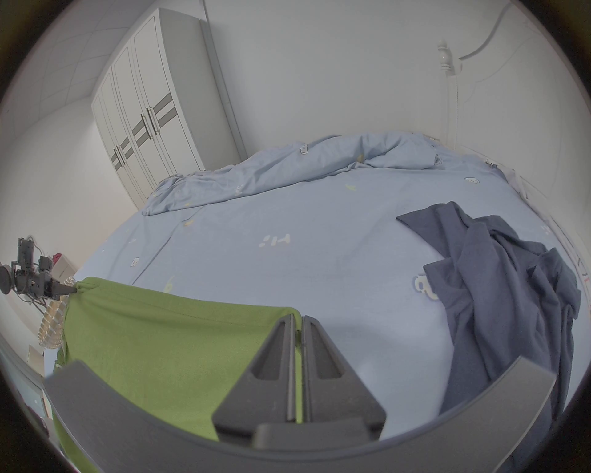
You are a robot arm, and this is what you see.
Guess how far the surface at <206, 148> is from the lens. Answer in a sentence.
The distance between the lens and the surface at <206, 148> is 100 centimeters.
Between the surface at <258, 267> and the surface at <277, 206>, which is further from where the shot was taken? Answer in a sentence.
In this photo, of the surface at <277, 206> and the surface at <258, 267>, the more distant one is the surface at <277, 206>.
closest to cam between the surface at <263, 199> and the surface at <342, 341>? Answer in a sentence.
In the comparison between the surface at <263, 199> and the surface at <342, 341>, the closer to the camera is the surface at <342, 341>.
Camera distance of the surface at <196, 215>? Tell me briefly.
The surface at <196, 215> sits 42 centimeters from the camera.
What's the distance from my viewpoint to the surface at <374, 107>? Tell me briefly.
The surface at <374, 107> sits 92 centimeters from the camera.
